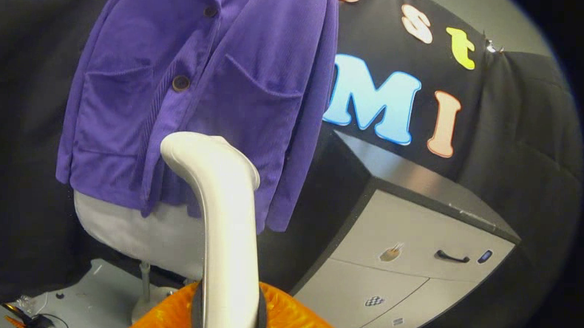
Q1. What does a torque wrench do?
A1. It tightens a bolt or nut to a chosen torque.

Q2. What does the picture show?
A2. A tilted, wide-angle view shows a purple button-up garment on a mannequin, a pale cabinet with a dark handle, and colourful letters on a black backdrop, with a white curved object in the foreground.

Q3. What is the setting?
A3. It is an indoor space with black fabric hung as a backdrop.

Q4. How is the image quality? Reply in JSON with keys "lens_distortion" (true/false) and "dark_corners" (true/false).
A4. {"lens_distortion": true, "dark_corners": true}

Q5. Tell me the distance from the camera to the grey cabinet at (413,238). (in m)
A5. 0.335

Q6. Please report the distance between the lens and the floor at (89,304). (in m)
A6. 0.657

